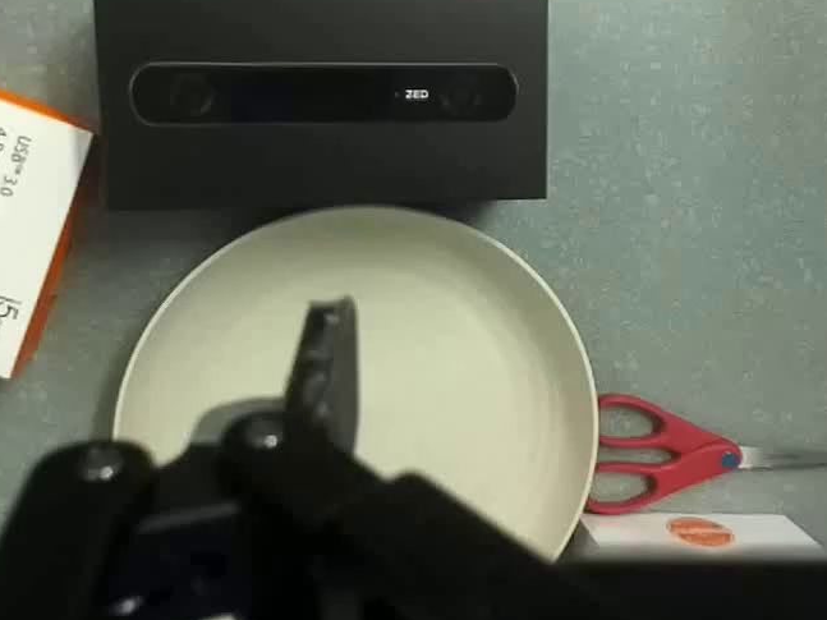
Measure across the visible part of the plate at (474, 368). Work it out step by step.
Physical size ≈ 23.6 cm
Edges: (161, 306), (596, 412)
Size in pixels = √((596 − 161)² + (412 − 306)²) = 448 px
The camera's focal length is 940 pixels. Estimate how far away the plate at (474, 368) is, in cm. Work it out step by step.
Distance from the camera = focal length × physical size / size in pixels = 940 × 23.6 / 448 = 49.5 cm
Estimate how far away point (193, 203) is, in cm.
43.4
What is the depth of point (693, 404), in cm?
54.7
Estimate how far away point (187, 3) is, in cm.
41.8
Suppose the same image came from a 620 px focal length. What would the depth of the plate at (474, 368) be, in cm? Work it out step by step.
Distance from the camera = focal length × physical size / size in pixels = 620 × 23.6 / 448 = 32.7 cm
